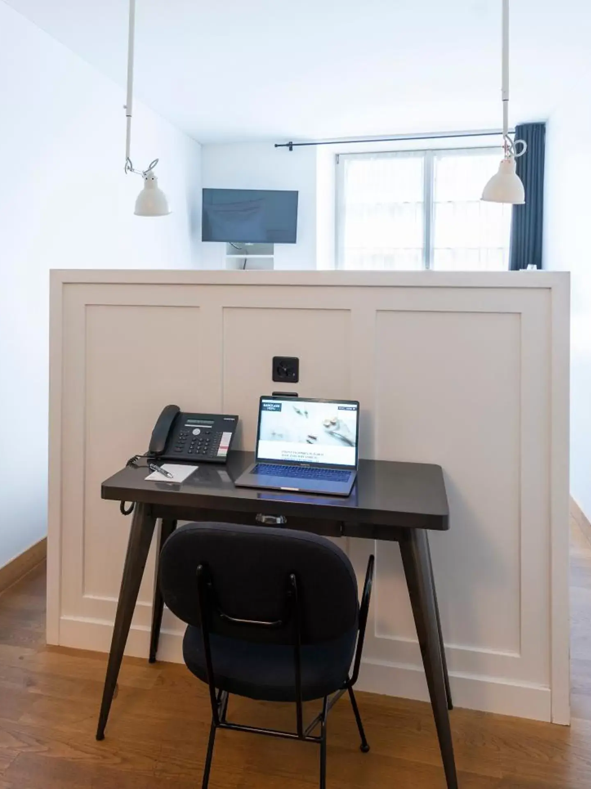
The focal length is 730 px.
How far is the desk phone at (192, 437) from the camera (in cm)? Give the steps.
Edges: (152, 433), (235, 433)
Real size parallel to the image plane ≈ 28.2 cm
Size in pixels = 235 - 152 = 83 px
Depth = focal length * real size / size in pixels = 730 * 28.2 / 83 = 248.0 cm
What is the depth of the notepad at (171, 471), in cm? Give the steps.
Edges: (148, 467), (196, 470)
Real size parallel to the image plane ≈ 14.9 cm
Size in pixels = sqrt((196 - 148)^2 + (470 - 467)^2) = 48 px
Depth = focal length * real size / size in pixels = 730 * 14.9 / 48 = 226.6 cm
